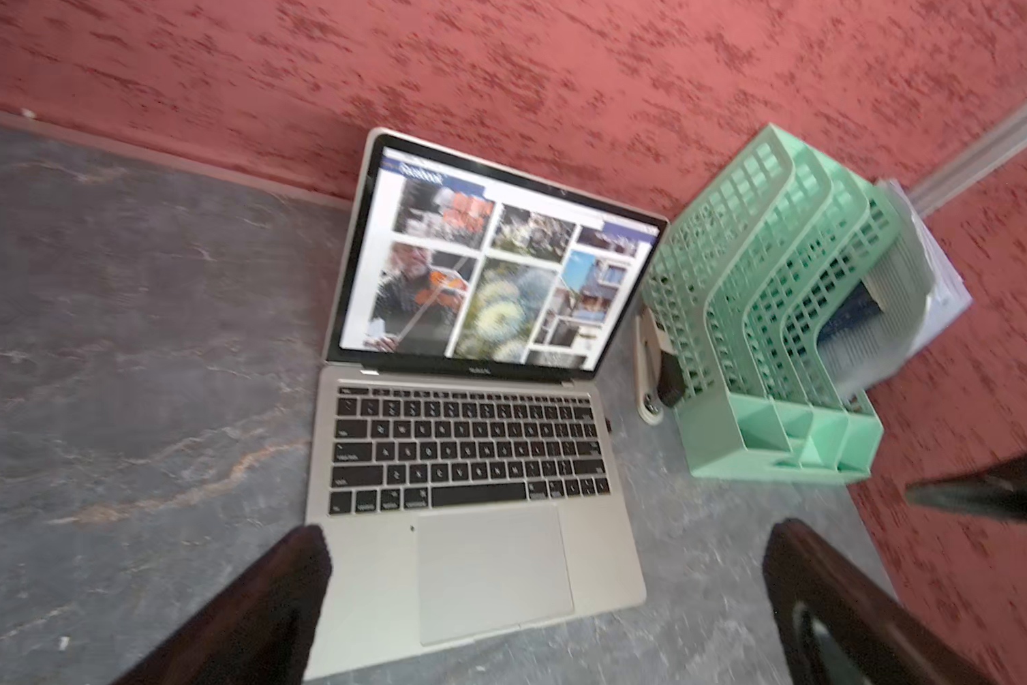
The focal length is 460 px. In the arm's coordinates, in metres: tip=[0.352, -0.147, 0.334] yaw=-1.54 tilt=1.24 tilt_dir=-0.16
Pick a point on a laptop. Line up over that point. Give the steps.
Laptop: at (467, 501)
Where the gripper would land: (314, 666)
Offset right in the picture ≈ 0.093 m
Offset up in the picture ≈ 0.111 m
Picture right, in the arm's axes = (cos(yaw), sin(yaw)) = (cos(-1.54), sin(-1.54)) = (0.031, -1.000)
Picture up, in the arm's axes = (-sin(yaw), cos(yaw)) = (1.000, 0.031)
Move = offset right * picture right + offset up * picture up = 0.093 * (0.031, -1.000) + 0.111 * (1.000, 0.031) = (0.114, -0.090) m
Target = tip + move = (0.352, -0.147) + (0.114, -0.090) = (0.466, -0.237) m
Distance to move = sqrt(0.114^2 + (-0.090)^2) = 0.145 m
Lined up before the move (within 0.02 m)? 0.145 >= 0.02, so no
